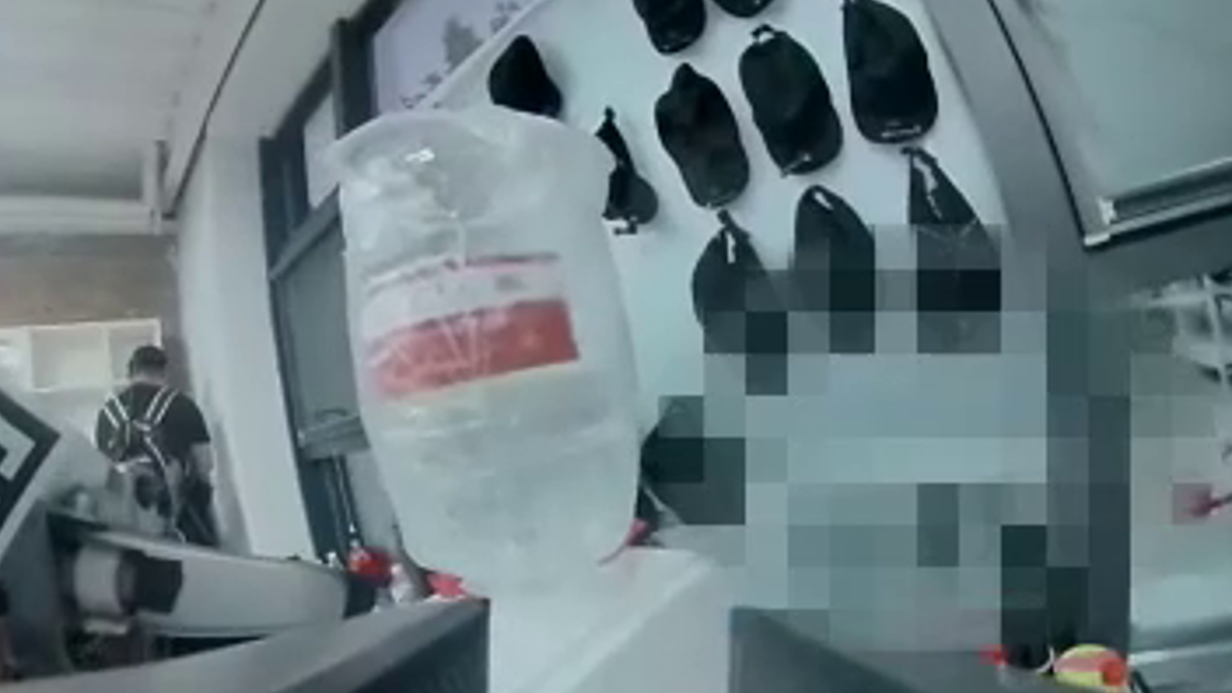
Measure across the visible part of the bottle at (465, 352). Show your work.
Physical span ≈ 25.2 cm
Edge pixels: (358, 364), (626, 336)
Span in pixels = √((626 − 358)² + (364 − 336)²) = 269 px
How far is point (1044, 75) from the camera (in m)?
0.56
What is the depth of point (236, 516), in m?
2.09
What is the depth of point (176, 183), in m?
2.52
